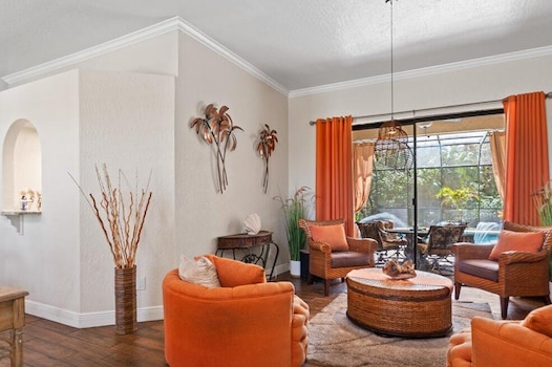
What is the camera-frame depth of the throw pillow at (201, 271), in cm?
230.1
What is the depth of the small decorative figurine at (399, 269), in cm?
317.4
